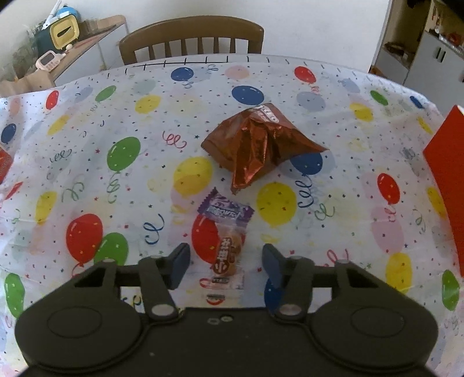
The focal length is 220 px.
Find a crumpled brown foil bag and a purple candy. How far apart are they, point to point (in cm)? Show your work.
Crumpled brown foil bag: at (258, 142), depth ≈ 16.8 cm
Purple candy: at (225, 210), depth ≈ 17.6 cm
Gap across the image ≈ 6.1 cm
Depth gap = 17.6 − 16.8 = 0.8 cm
Straight-line distance = √(gap across the image² + depth gap²) = √(6.1² + 0.8²) = 6.2 cm
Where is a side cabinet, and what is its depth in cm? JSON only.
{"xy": [87, 43], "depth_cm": 47.7}
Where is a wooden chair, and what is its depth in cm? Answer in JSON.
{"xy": [192, 28], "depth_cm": 50.6}
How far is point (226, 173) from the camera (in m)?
0.206
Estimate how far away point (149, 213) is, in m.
0.183
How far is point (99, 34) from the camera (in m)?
0.535
